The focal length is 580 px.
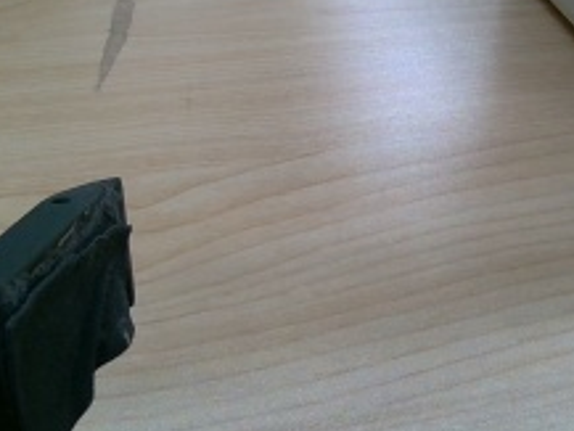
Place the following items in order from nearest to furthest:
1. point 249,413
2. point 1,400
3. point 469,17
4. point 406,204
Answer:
point 1,400, point 249,413, point 406,204, point 469,17

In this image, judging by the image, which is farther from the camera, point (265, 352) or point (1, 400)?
point (265, 352)

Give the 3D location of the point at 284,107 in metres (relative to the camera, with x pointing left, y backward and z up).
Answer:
(0.001, -0.203, 0.038)

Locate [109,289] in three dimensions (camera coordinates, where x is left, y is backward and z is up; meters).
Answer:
(0.027, -0.090, -0.011)

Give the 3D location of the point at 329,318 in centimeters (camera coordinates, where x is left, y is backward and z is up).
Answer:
(-1.1, -14.1, -2.5)

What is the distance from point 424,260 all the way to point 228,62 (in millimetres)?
120

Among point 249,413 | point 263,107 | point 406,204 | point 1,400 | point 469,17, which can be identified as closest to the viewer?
point 1,400

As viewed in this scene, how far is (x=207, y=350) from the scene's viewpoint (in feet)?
0.452

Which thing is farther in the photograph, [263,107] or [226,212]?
[263,107]

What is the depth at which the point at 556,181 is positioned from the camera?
167 mm

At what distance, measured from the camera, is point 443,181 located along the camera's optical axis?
171 mm

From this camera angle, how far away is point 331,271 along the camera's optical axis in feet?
0.497

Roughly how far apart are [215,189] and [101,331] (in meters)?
0.091

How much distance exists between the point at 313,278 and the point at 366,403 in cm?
3.6

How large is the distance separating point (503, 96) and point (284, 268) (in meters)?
0.105

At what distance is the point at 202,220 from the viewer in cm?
16.8

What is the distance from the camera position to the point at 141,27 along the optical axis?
251 millimetres

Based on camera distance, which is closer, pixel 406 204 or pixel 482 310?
pixel 482 310

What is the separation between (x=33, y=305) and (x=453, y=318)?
10.0cm

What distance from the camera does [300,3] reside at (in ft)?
0.838

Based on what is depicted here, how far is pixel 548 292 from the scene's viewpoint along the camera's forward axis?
0.141 metres

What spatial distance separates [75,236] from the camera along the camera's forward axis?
81 mm
